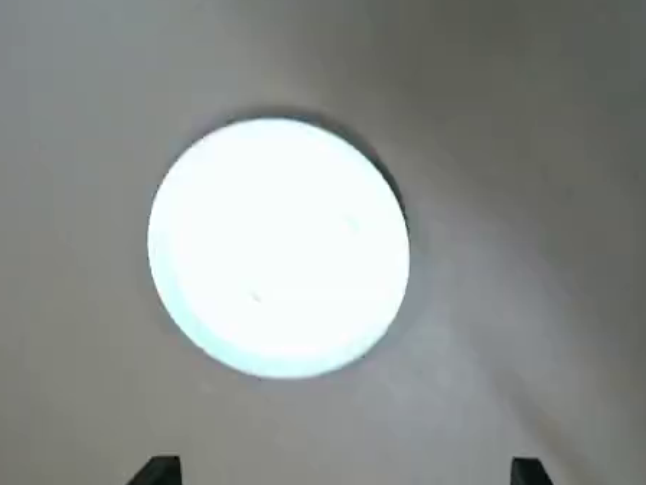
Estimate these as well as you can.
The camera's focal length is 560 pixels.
> dist pixel (281, 253) to pixel (430, 194)? I need it in centimeters.
11.5 cm
> dist pixel (123, 391) to pixel (457, 253)? I need it in centimeters.
28.9 cm
> dist pixel (478, 263) to pixel (81, 280)? I need it in centimeters.
30.0 cm
